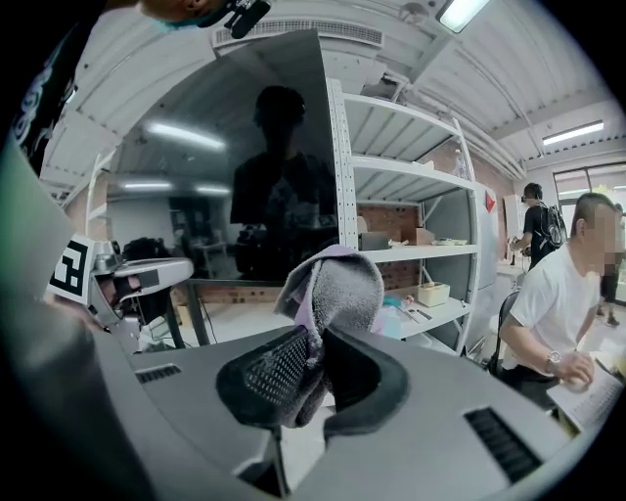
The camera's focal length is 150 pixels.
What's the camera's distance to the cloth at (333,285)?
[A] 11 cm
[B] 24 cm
A
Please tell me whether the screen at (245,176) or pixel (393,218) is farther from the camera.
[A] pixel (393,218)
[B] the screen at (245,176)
A
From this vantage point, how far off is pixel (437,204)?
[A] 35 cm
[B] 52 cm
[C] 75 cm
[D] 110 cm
D
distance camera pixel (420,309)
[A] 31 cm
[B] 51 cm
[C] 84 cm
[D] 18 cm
C
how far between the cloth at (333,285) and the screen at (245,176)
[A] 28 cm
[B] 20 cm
A
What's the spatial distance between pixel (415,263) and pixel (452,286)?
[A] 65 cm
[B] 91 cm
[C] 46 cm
C
